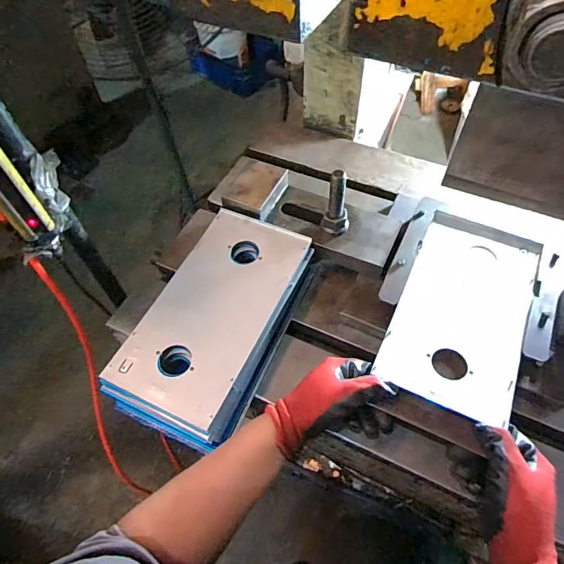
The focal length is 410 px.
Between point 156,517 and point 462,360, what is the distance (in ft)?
1.175

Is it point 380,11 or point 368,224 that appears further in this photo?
point 368,224

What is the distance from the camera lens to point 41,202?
17.86 inches

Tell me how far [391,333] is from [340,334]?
0.088m

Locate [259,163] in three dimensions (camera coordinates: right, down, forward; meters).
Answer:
(-0.035, -0.183, 0.639)

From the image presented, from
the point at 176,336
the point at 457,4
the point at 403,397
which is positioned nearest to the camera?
the point at 457,4

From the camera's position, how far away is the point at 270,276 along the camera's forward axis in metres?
0.543

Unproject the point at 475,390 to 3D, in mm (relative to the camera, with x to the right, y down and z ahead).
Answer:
(210, 117, 450)

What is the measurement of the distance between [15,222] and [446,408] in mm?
499

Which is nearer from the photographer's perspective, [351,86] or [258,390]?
[258,390]

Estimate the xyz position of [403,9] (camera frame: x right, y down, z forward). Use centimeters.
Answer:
(5.1, -11.3, 17.2)

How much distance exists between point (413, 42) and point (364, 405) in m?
0.358

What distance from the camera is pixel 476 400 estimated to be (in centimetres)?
44.1

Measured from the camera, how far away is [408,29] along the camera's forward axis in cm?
17.7

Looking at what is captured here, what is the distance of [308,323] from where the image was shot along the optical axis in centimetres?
56.9

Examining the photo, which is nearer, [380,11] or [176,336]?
[380,11]

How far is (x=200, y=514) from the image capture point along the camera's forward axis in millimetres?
392

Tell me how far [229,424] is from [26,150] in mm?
389

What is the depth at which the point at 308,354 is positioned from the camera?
1.820 ft

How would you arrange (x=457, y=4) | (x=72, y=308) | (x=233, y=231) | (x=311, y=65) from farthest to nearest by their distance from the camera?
1. (x=311, y=65)
2. (x=72, y=308)
3. (x=233, y=231)
4. (x=457, y=4)

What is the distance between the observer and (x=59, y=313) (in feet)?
2.108

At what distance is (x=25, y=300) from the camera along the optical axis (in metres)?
0.568

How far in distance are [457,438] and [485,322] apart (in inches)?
5.88
